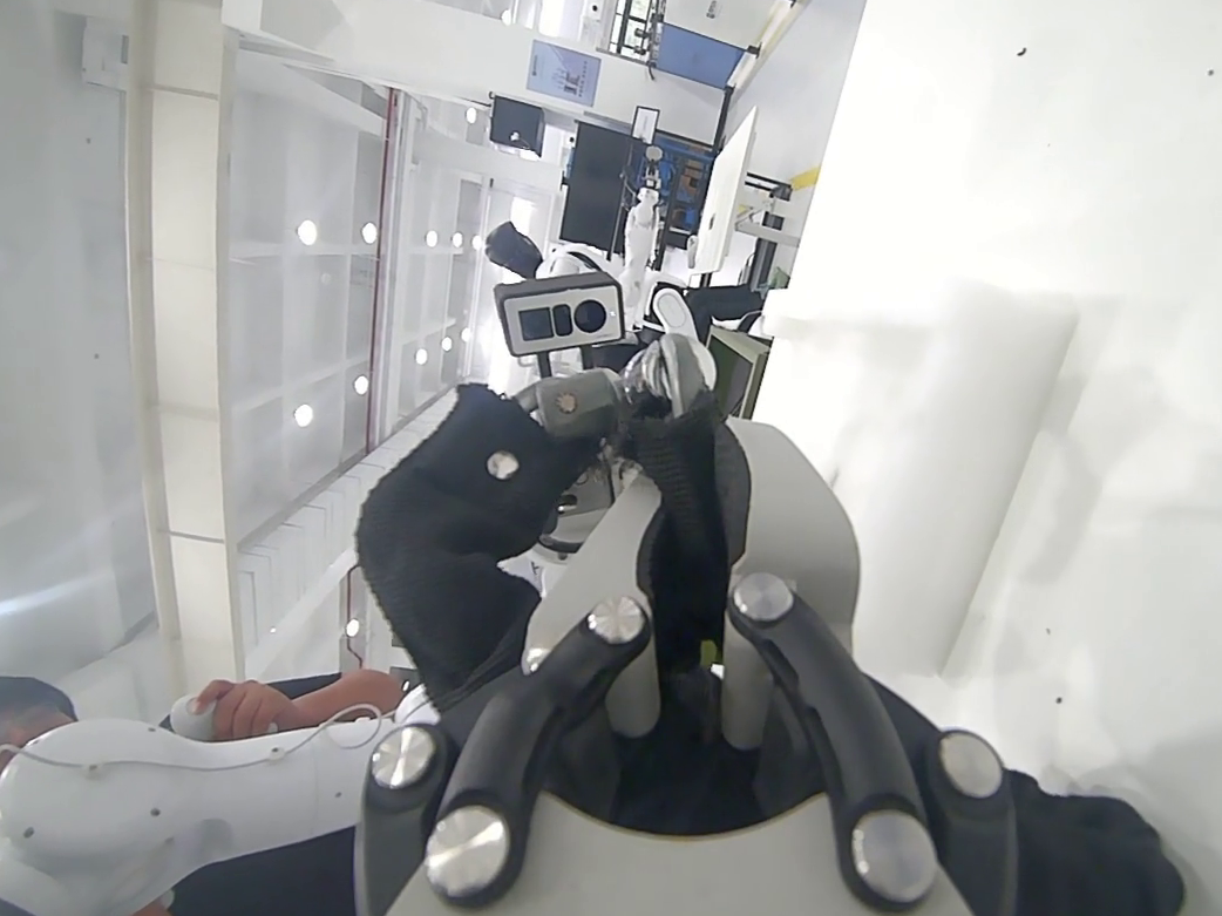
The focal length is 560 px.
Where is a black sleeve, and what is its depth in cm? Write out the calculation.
Position in the image: (439, 526)
Endpoints: (414, 657), (509, 400)
Apparent size = sqrt((509 - 414)^2 + (657 - 400)^2) = 274 px
Actual size: about 5.4 cm
Distance = focal length * actual size / apparent size = 560 * 5.4 / 274 = 11.0 cm
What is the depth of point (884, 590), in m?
0.223
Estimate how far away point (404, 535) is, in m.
0.106
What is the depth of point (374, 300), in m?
5.775
